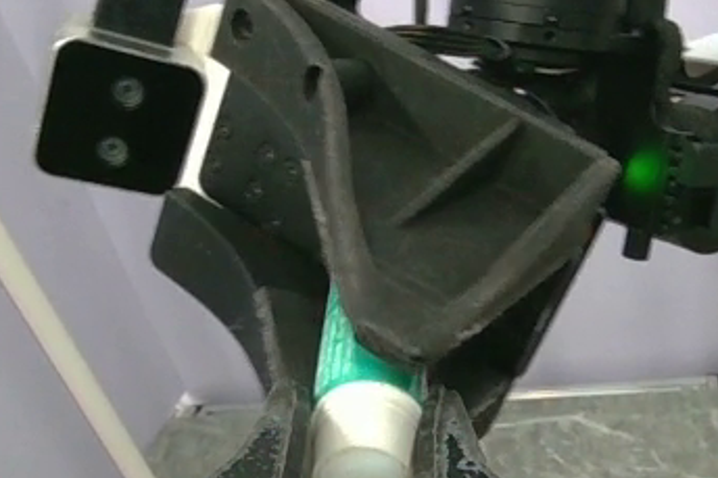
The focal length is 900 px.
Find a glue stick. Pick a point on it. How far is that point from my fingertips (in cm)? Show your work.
Where the fingertips would meet: pixel (380, 404), depth ~ 14.9 cm
Glue stick: pixel (366, 387), depth ~ 13.8 cm
Ahead = object depth - fingertip depth = 13.8 - 14.9 = -1.1 cm
Right of the fingertips ~ -0.2 cm
Down from the fingertips ~ -0.4 cm
Distance = sqrt(ahead**2 + right**2 + down**2) = sqrt((-1.1)**2 + (-0.2)**2 + (-0.4)**2) = 1.2 cm
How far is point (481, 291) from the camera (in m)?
0.150
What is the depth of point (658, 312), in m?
0.920
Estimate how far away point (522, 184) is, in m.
0.189
